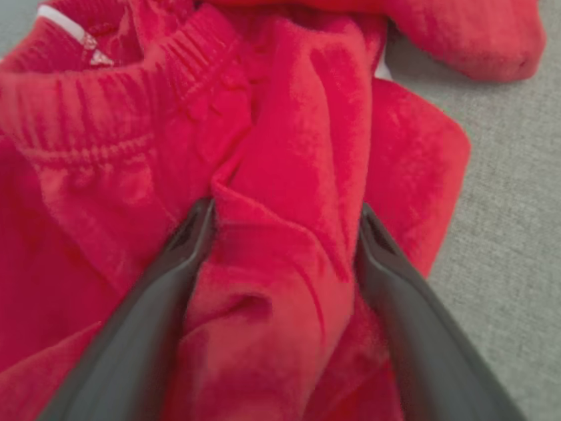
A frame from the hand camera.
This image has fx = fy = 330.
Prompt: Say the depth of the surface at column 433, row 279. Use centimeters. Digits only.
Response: 9.7

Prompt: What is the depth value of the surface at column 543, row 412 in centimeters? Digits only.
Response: 8.7

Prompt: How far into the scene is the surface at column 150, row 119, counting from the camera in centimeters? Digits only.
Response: 8.9

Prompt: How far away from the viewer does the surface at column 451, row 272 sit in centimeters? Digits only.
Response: 9.7

